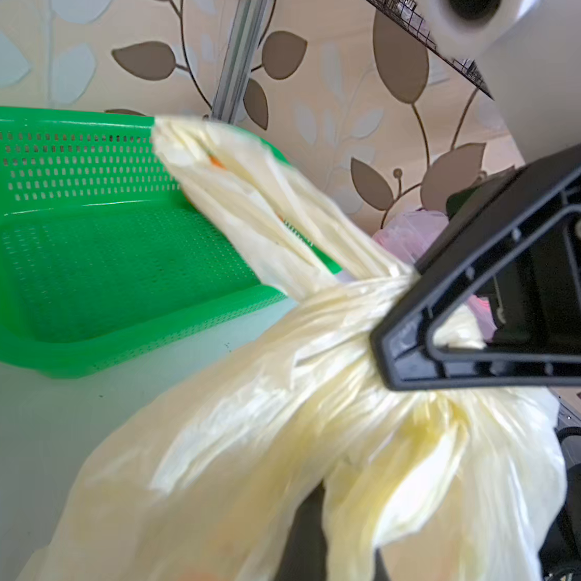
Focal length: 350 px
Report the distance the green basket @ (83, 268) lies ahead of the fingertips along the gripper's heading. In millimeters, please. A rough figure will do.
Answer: 274 millimeters.
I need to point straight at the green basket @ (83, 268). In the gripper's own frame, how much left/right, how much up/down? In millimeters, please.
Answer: Left: 265 millimeters, down: 63 millimeters.
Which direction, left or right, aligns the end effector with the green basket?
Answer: Left.
